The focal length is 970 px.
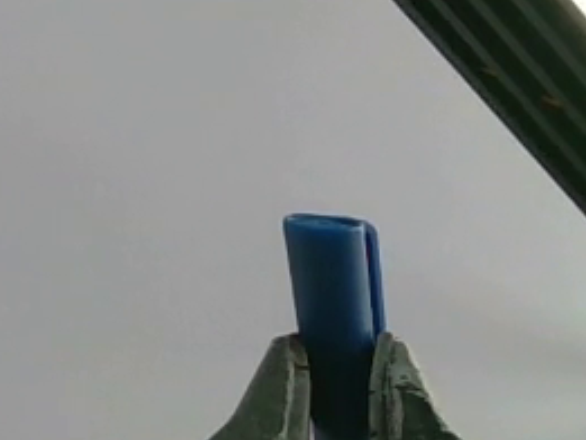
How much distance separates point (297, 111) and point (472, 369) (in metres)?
0.265

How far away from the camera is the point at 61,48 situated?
762mm

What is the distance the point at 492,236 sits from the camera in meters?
0.845

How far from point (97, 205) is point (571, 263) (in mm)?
418

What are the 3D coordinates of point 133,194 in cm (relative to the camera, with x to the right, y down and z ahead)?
(-12.3, -2.0, 76.3)

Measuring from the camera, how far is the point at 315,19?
82.5 cm

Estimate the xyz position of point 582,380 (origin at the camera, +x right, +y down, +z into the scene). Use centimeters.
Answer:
(25.9, 14.3, 85.2)

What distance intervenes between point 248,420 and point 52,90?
66.7 centimetres

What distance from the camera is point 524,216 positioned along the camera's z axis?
85.6 cm

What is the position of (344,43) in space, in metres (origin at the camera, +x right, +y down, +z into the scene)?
(0.045, -0.150, 0.829)

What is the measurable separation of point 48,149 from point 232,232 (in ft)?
0.508

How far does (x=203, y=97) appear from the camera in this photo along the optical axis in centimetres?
78.8

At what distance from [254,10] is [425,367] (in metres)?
0.330

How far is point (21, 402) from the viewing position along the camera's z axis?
719mm

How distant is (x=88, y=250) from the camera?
74.7cm

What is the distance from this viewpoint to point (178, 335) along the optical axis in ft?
2.485

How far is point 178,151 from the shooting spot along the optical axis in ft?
2.549

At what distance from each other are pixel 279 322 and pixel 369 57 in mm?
240
